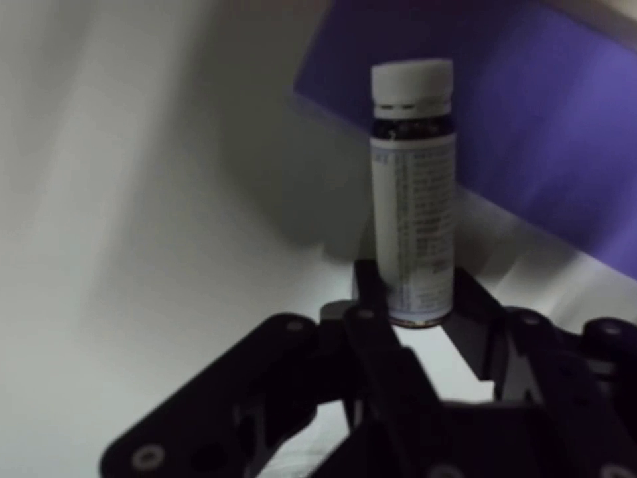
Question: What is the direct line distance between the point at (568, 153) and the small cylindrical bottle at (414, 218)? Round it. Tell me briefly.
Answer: They're about 2 in apart.

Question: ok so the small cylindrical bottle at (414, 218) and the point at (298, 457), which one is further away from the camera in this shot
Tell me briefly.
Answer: I think the point at (298, 457).

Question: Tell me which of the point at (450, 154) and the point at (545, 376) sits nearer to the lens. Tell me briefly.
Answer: The point at (545, 376).

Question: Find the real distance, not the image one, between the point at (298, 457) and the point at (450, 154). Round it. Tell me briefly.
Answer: Best guess: 5 in.

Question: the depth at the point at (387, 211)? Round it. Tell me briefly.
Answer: The depth is 6 in.

